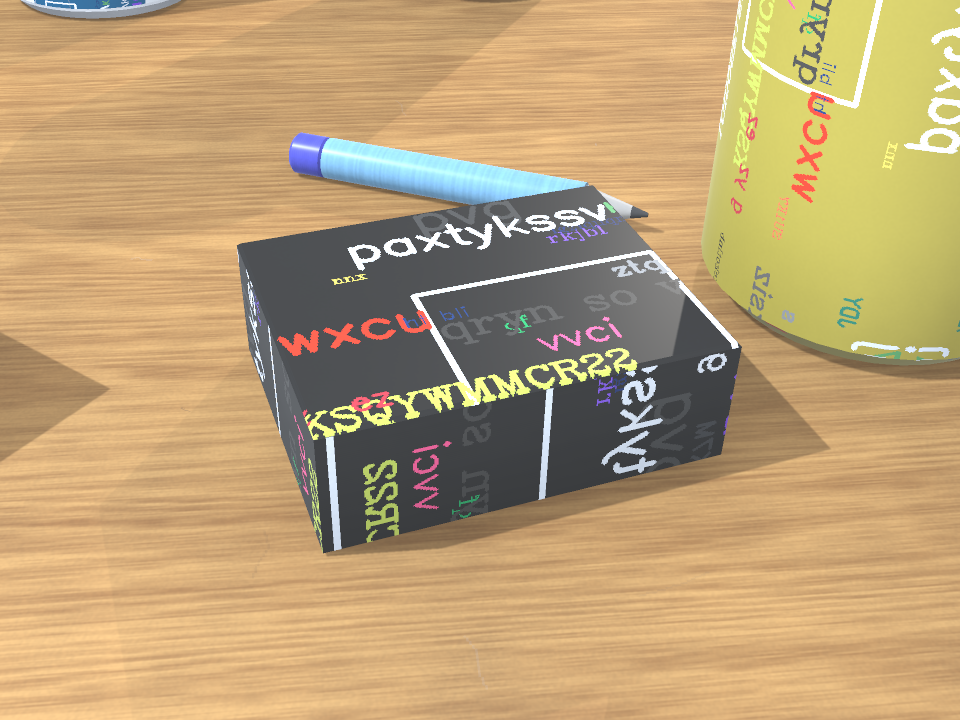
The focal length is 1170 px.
1. Estimate how far from the lens the marker at (426, 173) is. Give it in cm.
That's 32.3 cm.
2. Point (12, 169) or the box at (478, 361): which one is nearer the camera?
Should be the box at (478, 361).
3. What's the range from the camera to point (866, 111), in cm?
Depth: 23.5 cm.
4. Which is the far one, point (40, 53) or point (511, 338)?
Point (40, 53) is the more distant one.
5. Which lies at the greater depth: point (532, 458) or point (334, 184)?
Point (334, 184).
6. Does point (178, 210) sit beyond the 80 cm mark from the camera? (Y/N)
N
7. Taking depth into account, what's the distance between point (40, 53) and the box at (478, 361), in cm?
It comes to 26.3 cm.
